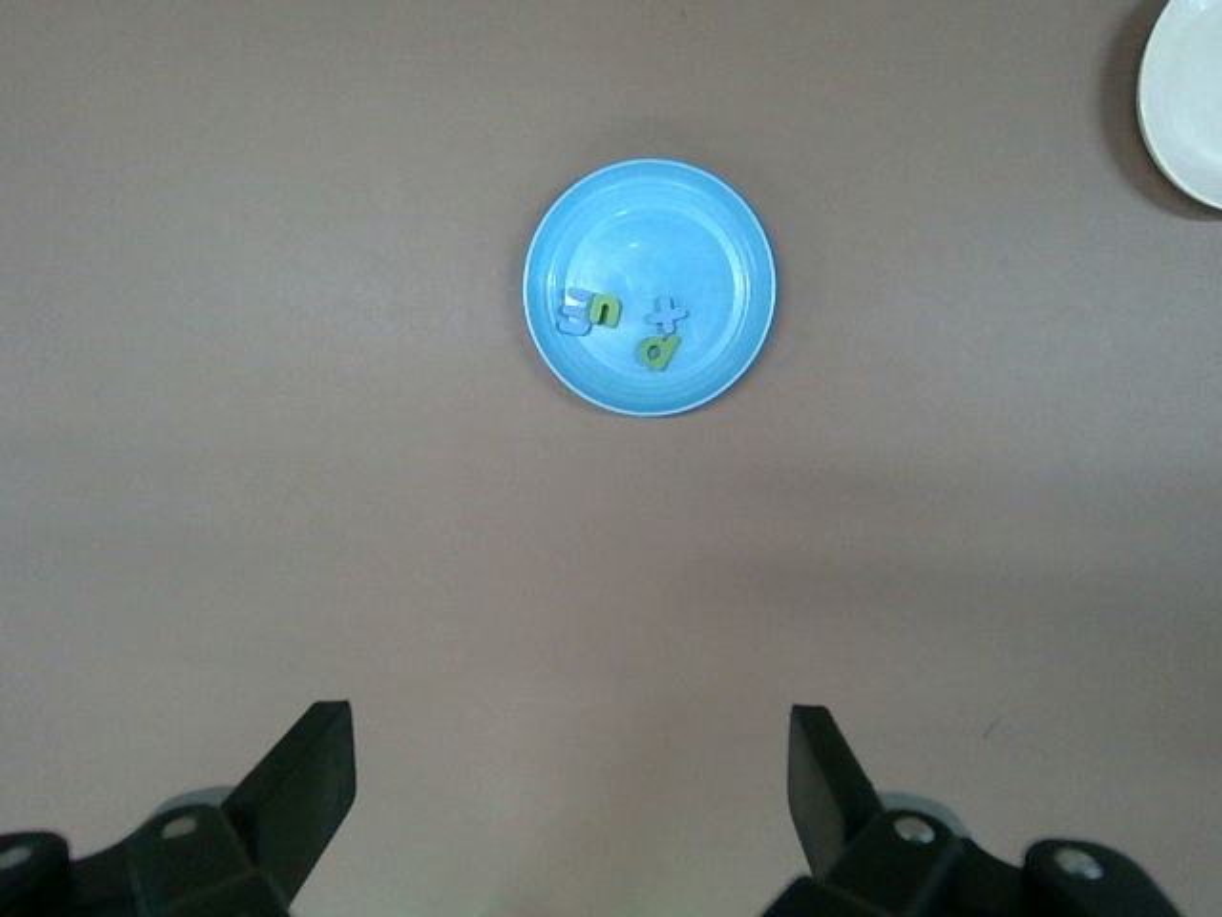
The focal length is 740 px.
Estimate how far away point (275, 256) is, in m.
0.609
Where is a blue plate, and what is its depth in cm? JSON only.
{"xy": [652, 272], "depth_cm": 59.8}
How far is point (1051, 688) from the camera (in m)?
0.640
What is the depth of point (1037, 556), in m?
0.627
